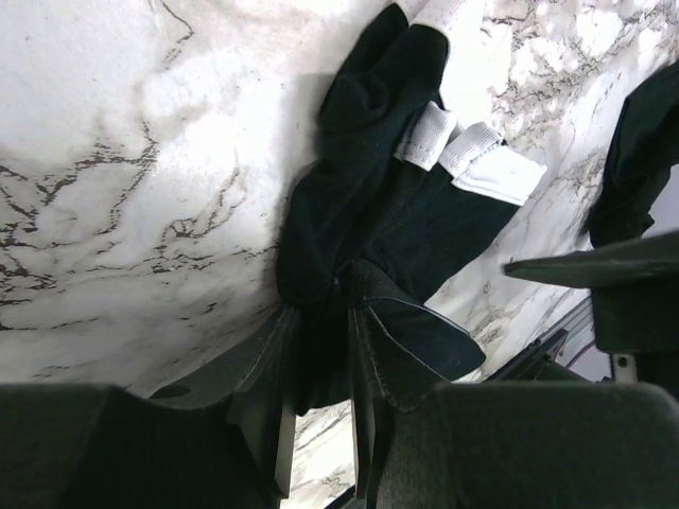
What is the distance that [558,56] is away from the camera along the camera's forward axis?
22.1 centimetres

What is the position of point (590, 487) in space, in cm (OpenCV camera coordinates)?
(1.8, 1.6, 2.9)

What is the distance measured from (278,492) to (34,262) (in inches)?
3.18

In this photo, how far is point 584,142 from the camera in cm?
30.9

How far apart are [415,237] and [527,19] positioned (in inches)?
4.50

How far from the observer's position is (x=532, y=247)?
1.074 feet

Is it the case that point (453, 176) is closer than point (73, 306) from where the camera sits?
No

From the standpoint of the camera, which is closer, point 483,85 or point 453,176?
point 453,176

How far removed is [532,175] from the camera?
15.6 centimetres

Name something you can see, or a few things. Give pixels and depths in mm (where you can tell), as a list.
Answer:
- underwear [393, 212]: 142 mm
- white band [467, 159]

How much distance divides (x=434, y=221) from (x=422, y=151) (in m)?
0.042

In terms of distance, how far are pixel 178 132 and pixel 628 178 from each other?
0.414 meters

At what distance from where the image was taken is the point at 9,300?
3.49 inches

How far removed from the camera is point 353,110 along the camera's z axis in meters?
0.118

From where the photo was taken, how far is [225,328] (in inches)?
5.36

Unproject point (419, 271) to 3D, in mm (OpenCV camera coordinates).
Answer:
(33, 5, 180)

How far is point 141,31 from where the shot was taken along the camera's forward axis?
0.085 metres

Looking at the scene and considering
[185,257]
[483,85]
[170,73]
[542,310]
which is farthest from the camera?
[542,310]
